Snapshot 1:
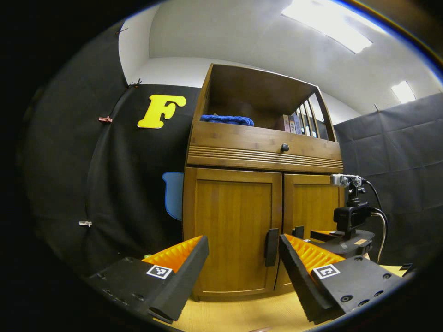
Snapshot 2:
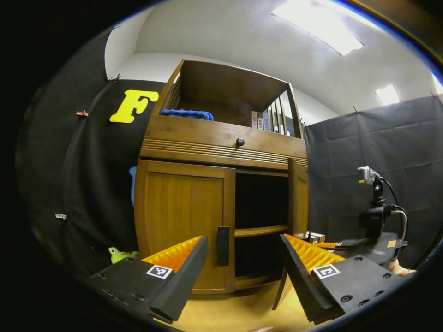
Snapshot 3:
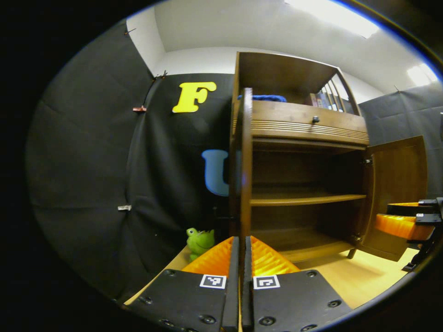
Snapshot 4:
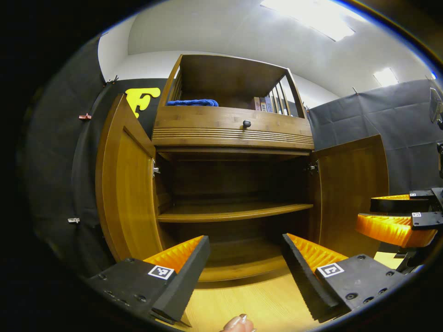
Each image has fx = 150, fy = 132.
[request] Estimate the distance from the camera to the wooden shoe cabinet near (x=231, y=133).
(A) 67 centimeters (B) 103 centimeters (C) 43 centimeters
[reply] (C) 43 centimeters
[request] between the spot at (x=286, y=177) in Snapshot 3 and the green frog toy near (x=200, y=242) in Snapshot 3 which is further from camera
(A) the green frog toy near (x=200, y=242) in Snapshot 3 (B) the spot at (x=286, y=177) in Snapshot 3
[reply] (B) the spot at (x=286, y=177) in Snapshot 3
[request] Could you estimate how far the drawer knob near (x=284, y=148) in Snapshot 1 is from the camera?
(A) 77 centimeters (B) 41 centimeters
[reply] (B) 41 centimeters
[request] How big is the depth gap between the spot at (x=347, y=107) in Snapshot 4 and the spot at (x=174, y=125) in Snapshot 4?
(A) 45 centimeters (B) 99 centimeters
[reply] (A) 45 centimeters
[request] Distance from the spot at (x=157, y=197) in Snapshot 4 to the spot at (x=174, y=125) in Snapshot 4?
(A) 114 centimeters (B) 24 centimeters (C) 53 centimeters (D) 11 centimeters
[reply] (B) 24 centimeters
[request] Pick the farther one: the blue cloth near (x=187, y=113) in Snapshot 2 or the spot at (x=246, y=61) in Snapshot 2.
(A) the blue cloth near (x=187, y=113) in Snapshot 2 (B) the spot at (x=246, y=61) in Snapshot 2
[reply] (B) the spot at (x=246, y=61) in Snapshot 2
